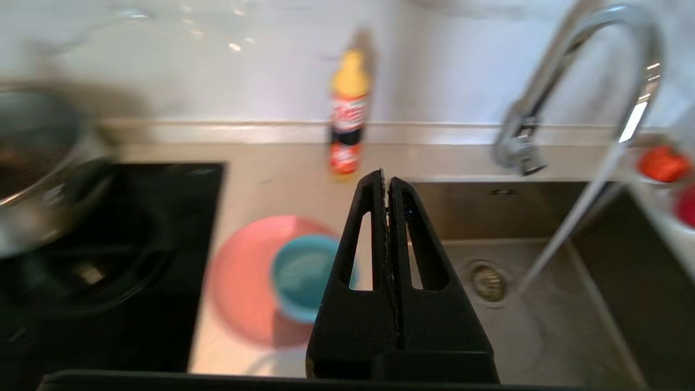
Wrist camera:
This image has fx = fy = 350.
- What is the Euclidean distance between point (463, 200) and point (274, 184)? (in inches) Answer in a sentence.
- As the crow flies, point (463, 200) to point (274, 184) is 14.9in.
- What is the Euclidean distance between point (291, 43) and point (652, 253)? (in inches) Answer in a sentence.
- As the crow flies, point (291, 43) to point (652, 253) is 29.9in.
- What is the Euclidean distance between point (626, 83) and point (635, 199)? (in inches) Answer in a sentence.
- As the crow flies, point (626, 83) to point (635, 199) is 9.0in.
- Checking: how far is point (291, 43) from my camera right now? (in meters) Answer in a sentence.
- In camera coordinates, point (291, 43) has a depth of 0.557m.
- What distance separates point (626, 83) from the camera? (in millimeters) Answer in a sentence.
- Seen from the camera, point (626, 83) lies at a depth of 656mm.
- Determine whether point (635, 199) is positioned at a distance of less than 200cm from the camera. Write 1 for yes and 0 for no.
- 1
